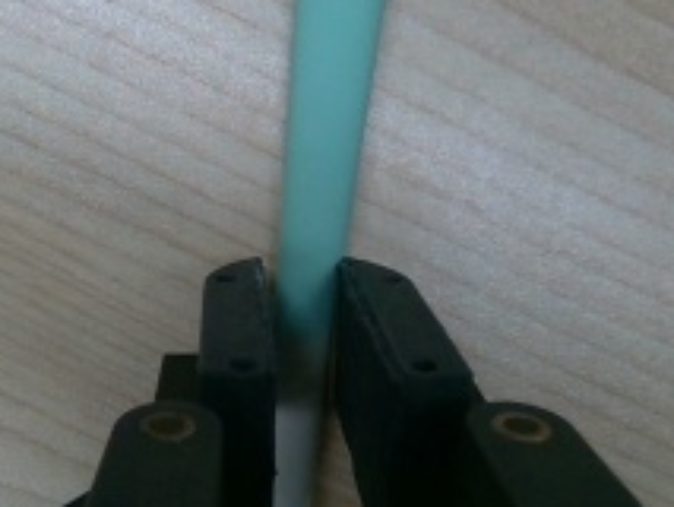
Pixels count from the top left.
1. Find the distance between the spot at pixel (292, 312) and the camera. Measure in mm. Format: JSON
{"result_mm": 93}
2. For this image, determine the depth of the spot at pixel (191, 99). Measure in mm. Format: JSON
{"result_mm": 108}
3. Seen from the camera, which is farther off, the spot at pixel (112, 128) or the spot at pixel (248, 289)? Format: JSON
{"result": "spot at pixel (112, 128)"}
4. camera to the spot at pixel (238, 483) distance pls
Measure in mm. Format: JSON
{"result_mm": 73}
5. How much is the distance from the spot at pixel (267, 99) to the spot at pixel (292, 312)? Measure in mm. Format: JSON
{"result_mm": 36}
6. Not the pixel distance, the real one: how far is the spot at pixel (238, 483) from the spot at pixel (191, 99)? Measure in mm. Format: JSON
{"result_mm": 62}
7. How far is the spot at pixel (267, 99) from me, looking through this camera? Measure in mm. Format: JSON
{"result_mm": 109}
